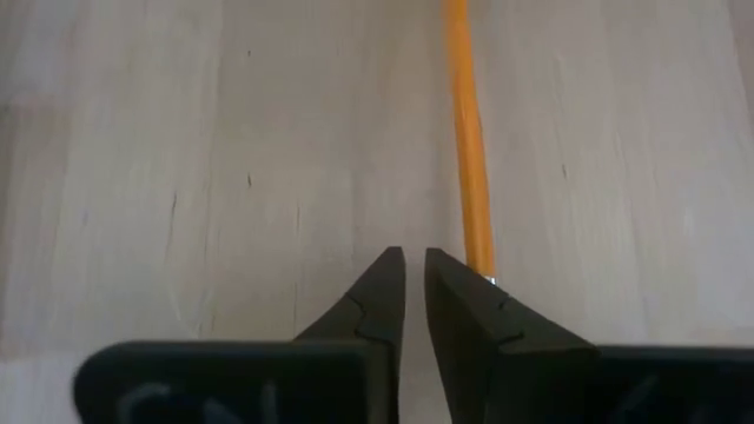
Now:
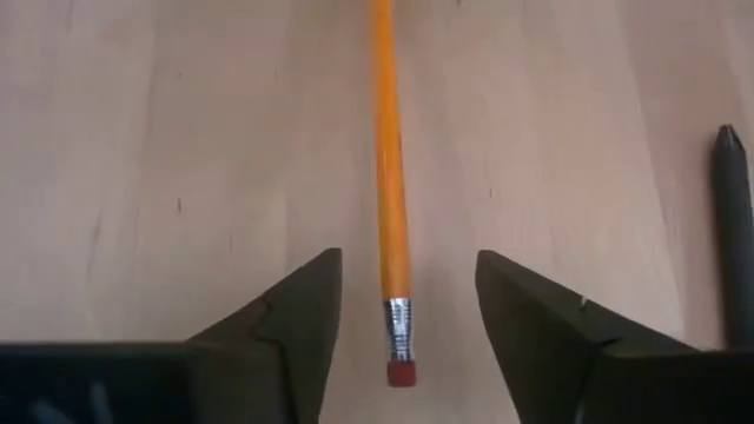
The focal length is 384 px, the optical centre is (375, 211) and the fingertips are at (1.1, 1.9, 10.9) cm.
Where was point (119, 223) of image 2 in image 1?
[194, 199]
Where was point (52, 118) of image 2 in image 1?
[129, 101]
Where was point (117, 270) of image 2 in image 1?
[192, 246]
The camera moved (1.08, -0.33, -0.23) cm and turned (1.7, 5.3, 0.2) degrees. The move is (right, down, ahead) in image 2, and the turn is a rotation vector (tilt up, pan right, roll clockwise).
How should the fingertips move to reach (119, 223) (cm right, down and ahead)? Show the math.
Same point in image 1: (194, 199)
Lens distortion: small, but the point shifts too little to triangulate reliably
Estimated depth ≈ 11.9 cm
Right of the camera = (x − centre x) × depth ÷ focal length = (119 − 375) × 11.9 ÷ 384 = -7.9 cm
Down from the camera = (y − centre y) × depth ÷ focal length = (223 − 211) × 11.9 ÷ 384 = 0.4 cm
Offset = (right, down, depth) − fingertips = (-7.9, 0.4, 11.9) − (1.1, 1.9, 10.9) = (-9.0, -1.5, 1.0) cm
Between the fingers? no
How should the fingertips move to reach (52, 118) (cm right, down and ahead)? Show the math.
Same point in image 1: (129, 101)
Lens distortion: small
Corrected for the turn = (129, 101) rotated by (-1.7, -5.3, -0.2) degrees = (78, 107)
Shift in x = 78 − 52 = 26 px
Pixels from centre = 78 − 375 = -297 px
Depth = (focal length × move right − pixels from centre × move ahead) ÷ shift = (384 × 1.08 − (-297) × (-0.23)) ÷ 26 = (414.72 − 68.31) ÷ 26 = 346.41 ÷ 26 = 13.3 cm
Right of the camera ≈ -11.4 cm
Down from the camera ≈ -3.3 cm
Offset = (right, down, depth) − fingertips = (-11.4, -3.3, 13.3) − (1.1, 1.9, 10.9) = (-12.5, -5.2, 2.4) cm
Between the fingers? no
